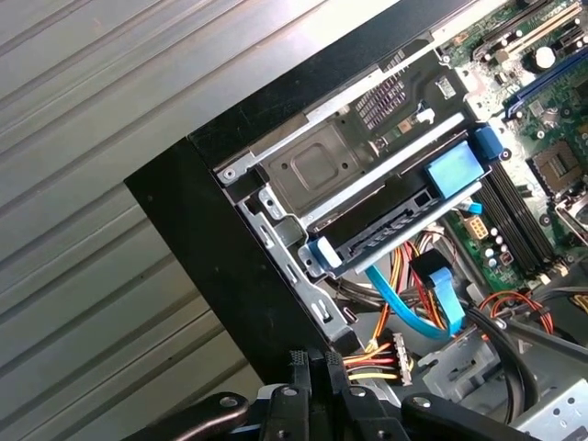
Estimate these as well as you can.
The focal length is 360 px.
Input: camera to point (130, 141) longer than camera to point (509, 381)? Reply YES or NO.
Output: YES
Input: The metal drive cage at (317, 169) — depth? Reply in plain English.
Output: 34.1 centimetres or so.
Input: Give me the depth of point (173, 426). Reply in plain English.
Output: Point (173, 426) sits about 9.0 centimetres away.
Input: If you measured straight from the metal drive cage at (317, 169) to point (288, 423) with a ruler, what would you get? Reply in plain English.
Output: Approximately 27.1 centimetres.
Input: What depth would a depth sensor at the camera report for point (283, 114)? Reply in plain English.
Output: The camera is 16.7 centimetres from point (283, 114).
